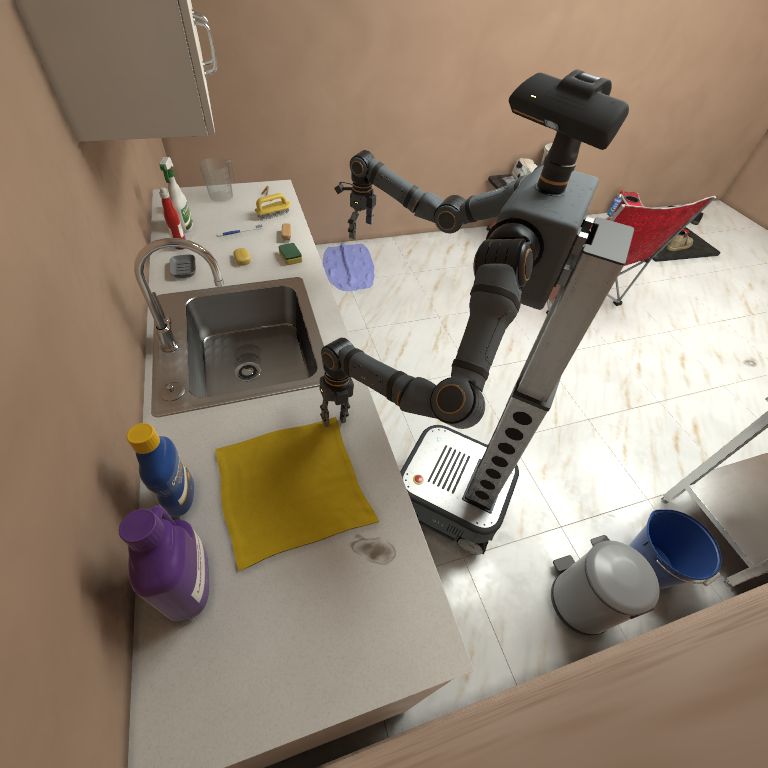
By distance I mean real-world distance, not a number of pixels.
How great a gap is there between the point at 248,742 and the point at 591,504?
5.991ft

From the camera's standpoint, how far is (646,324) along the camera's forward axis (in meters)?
3.014

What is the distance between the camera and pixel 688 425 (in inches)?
96.59

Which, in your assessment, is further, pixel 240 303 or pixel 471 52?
pixel 471 52

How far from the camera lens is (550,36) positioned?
109.10 inches

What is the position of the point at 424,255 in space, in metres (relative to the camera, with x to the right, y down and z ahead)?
(0.316, -1.003, 3.380)

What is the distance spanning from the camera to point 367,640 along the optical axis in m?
0.865

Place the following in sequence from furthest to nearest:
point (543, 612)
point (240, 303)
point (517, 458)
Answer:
1. point (543, 612)
2. point (240, 303)
3. point (517, 458)

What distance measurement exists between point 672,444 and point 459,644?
2065 mm

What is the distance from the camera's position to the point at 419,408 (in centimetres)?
86.8

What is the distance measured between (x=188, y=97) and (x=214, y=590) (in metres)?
1.165

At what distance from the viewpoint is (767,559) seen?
1.693 meters

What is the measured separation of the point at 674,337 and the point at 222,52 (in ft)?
10.697

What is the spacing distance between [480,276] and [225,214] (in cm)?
143.5

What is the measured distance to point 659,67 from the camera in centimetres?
314.6

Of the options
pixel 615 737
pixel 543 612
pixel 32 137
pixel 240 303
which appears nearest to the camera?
pixel 615 737

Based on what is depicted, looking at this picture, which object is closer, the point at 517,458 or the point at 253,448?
the point at 253,448

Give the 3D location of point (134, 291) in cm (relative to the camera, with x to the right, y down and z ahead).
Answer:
(-77.0, -28.5, 133.7)

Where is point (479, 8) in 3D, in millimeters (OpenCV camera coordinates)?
(560, -2204, 2543)

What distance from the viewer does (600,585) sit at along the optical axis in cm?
148.9

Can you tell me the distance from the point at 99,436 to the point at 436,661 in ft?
2.648

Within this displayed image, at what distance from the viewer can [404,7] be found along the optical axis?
2431 millimetres

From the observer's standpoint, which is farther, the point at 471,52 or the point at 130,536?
the point at 471,52
